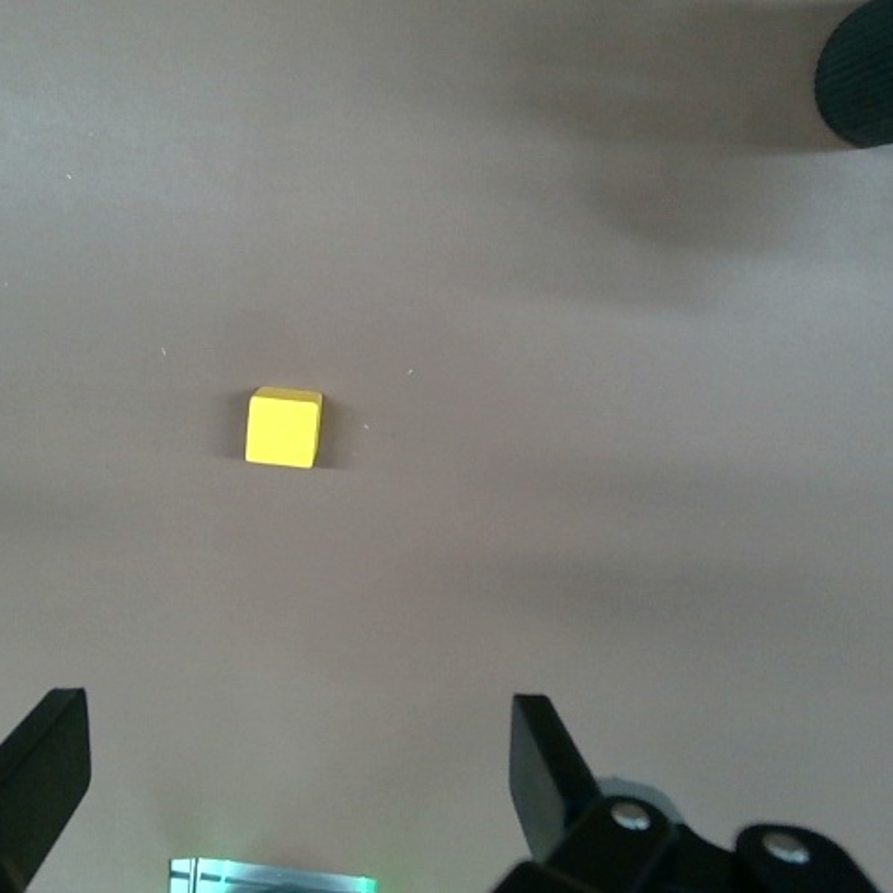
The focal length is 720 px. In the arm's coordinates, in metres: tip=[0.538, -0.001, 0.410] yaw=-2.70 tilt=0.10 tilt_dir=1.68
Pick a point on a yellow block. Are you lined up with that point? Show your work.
Yellow block: pixel (285, 417)
Spot straight below the gripper: (352, 414)
Offset right in the image ≈ -0.048 m
Offset up in the image ≈ 0.007 m
Image right, in the arm's axes = (cos(yaw), sin(yaw)) = (cos(-2.70), sin(-2.70)) = (-0.904, -0.427)
Image up, in the arm's axes = (-sin(yaw), cos(yaw)) = (0.427, -0.904)
Move = offset right * image right + offset up * image up = -0.048 * (-0.904, -0.427) + 0.007 * (0.427, -0.904) = (0.046, 0.014) m
Goal = tip + move = (0.538, -0.001) + (0.046, 0.014) = (0.584, 0.013) m
Distance to move = sqrt(0.046^2 + 0.014^2) = 0.048 m
Lined up (within 0.02 m)? 0.048 >= 0.02, so no
